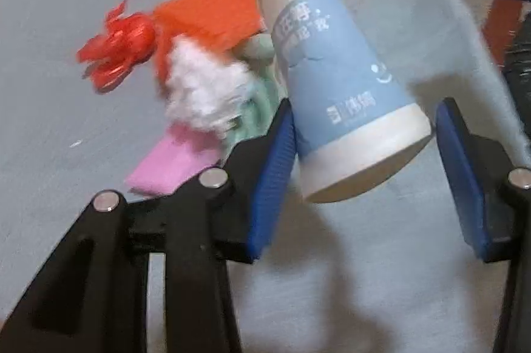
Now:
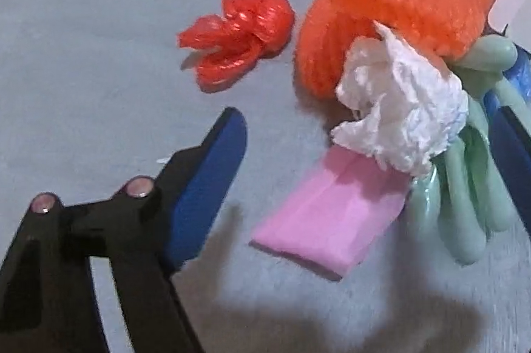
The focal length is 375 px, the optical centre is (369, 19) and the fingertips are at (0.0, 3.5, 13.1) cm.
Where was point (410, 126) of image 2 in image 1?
[191, 102]
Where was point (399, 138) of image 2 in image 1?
[186, 110]
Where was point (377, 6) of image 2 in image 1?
[175, 21]
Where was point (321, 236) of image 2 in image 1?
[160, 175]
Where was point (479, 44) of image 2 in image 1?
[252, 40]
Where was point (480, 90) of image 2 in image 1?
[261, 71]
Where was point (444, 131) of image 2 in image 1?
[230, 102]
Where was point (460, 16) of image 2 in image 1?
[231, 23]
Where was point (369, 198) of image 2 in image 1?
[193, 152]
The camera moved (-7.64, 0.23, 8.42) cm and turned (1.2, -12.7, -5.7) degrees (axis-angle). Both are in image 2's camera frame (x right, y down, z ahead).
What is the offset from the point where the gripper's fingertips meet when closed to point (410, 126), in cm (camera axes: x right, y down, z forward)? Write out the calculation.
Same point in image 1: (191, 102)
Lens distortion: too large to triangulate
Estimated depth ≈ 13.7 cm
Right of the camera ≈ 1.6 cm
Down from the camera ≈ 4.1 cm
From the fingertips = (right, down, depth) − fingertips = (1.6, 4.1, 13.7) − (0.0, 3.5, 13.1) = (1.6, 0.6, 0.6) cm
Between the fingers? yes
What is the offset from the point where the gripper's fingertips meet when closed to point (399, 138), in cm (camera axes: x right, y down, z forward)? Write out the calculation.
Same point in image 1: (186, 110)
Lens distortion: too large to triangulate
Estimated depth ≈ 13.7 cm
Right of the camera ≈ 1.1 cm
Down from the camera ≈ 4.5 cm
From the fingertips = (right, down, depth) − fingertips = (1.1, 4.5, 13.7) − (0.0, 3.5, 13.1) = (1.1, 1.0, 0.6) cm
Between the fingers? maybe
